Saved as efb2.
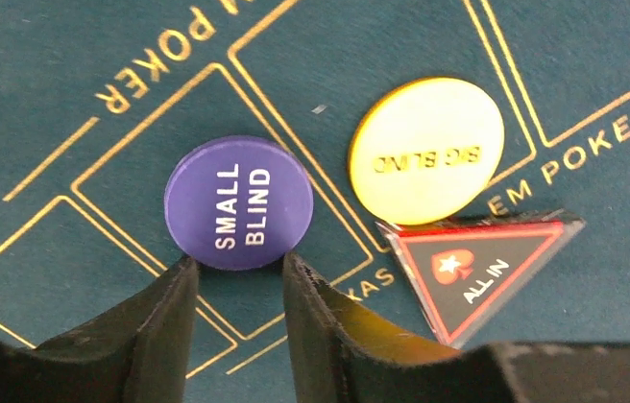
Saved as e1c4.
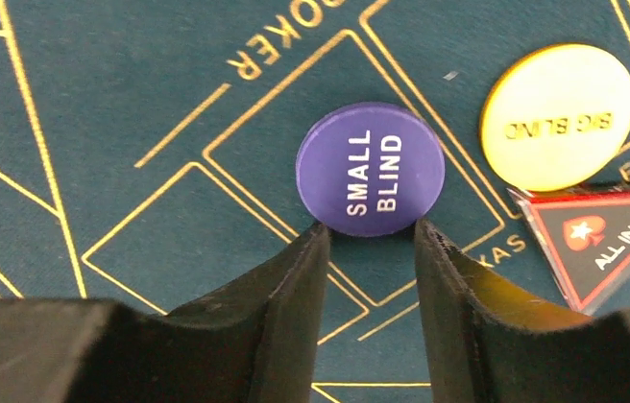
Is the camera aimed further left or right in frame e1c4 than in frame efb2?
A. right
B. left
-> B
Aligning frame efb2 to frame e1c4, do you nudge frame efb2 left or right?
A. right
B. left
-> A
